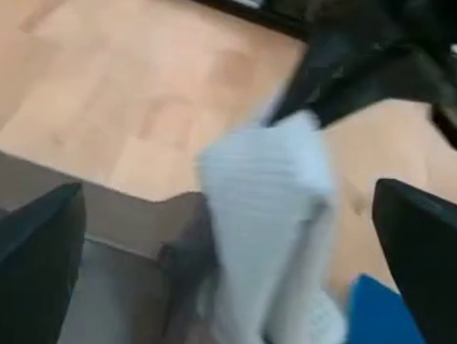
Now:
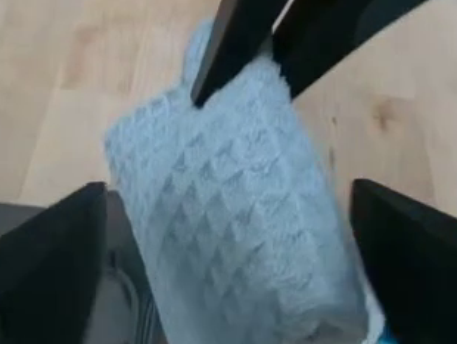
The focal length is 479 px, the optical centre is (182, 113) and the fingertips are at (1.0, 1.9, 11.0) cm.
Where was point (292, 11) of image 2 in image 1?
[317, 95]
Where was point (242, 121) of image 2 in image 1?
[292, 134]
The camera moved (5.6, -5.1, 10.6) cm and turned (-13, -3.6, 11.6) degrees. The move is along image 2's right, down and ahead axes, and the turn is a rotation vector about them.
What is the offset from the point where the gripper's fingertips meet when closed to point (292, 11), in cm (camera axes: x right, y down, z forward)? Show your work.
Match in image 1: (317, 95)
Lens distortion: small
Without the rotation = (317, 95) rotated by (13, 3.6, -11.6) degrees = (338, -50)
Parallax in y = -50 - 11 = -61 px
Pixels from centre = -50 - 113 = -163 px
Depth = (focal length * move down - pixels from centre * move ahead) / parallax = (479 * (-5.1) - (-163) * 10.6) / (-61) = (-2442.9 - (-1727.8)) / (-61) = -715.1 / (-61) = 11.7 cm
Right of the camera = (x - centre x) * depth / focal length = (292 - 182) * 11.7 / 479 = 2.7 cm
Down from the camera = (y - centre y) * depth / focal length = (11 - 113) * 11.7 / 479 = -2.5 cm
From the fingertips = (right, down, depth) - fingertips = (2.7, -2.5, 11.7) - (1.0, 1.9, 11.0) = (1.7, -4.4, 0.7) cm
Would the fingertips close on that exact spot? no
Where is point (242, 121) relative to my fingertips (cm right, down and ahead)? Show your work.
Match in image 1: (292, 134)
Lens distortion: small
Without the rotation = (292, 134) rotated by (13, 3.6, -11.6) degrees = (318, -2)
Parallax in y = -2 - 121 = -123 px
Pixels from centre = -2 - 113 = -115 px
Depth = (focal length * move down - pixels from centre * move ahead) / parallax = (479 * (-5.1) - (-115) * 10.6) / (-123) = (-2442.9 - (-1219)) / (-123) = -1223.9 / (-123) = 10.0 cm
Right of the camera = (x - centre x) * depth / focal length = (242 - 182) * 10.0 / 479 = 1.3 cm
Down from the camera = (y - centre y) * depth / focal length = (121 - 113) * 10.0 / 479 = 0.2 cm
From the fingertips = (right, down, depth) - fingertips = (1.3, 0.2, 10.0) - (1.0, 1.9, 11.0) = (0.3, -1.7, -1.0) cm
Would the fingertips close on that exact spot? no
